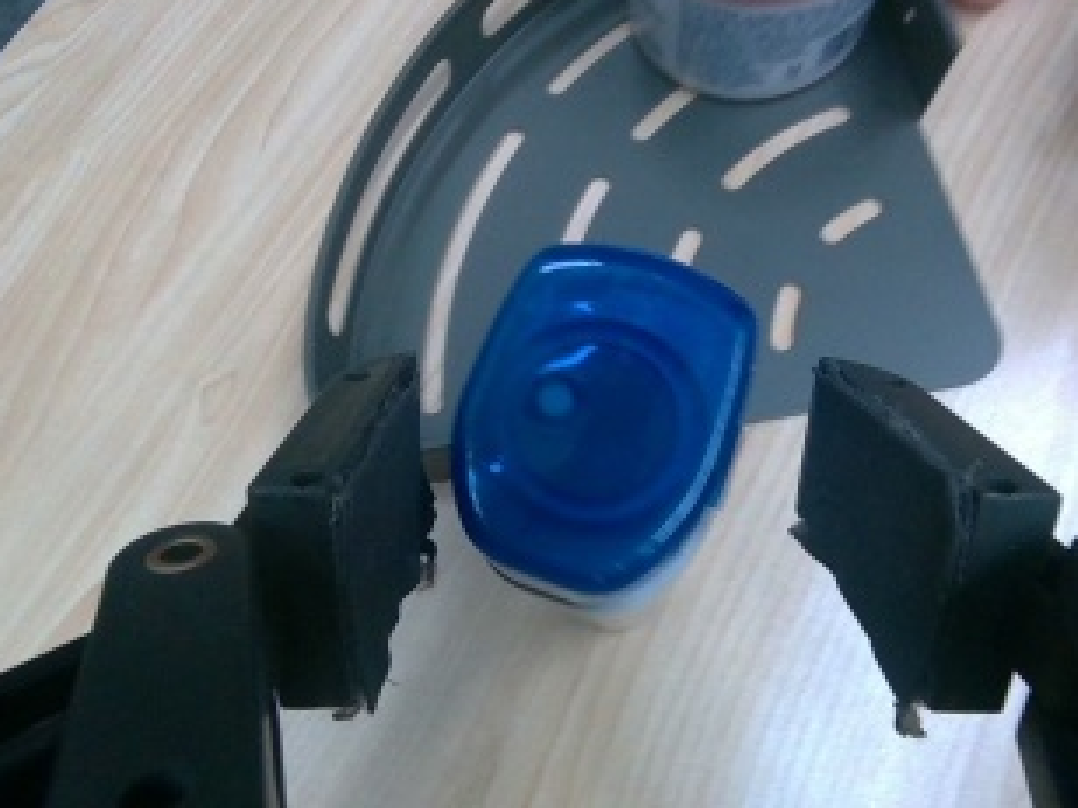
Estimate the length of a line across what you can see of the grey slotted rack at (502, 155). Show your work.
Physical span ≈ 21.4 cm
Edges: (330, 223), (933, 166)
Apparent span = √((933 - 330)² + (223 - 166)²) = 606 px
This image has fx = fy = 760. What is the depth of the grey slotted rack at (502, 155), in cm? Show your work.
Depth = focal length · physical span / apparent span = 760 · 21.4 / 606 = 26.8 cm
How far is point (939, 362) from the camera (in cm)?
25.1
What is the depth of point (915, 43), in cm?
27.0
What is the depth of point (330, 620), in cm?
7.5
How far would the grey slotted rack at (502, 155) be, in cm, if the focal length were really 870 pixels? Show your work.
Depth = focal length · physical span / apparent span = 870 · 21.4 / 606 = 30.7 cm
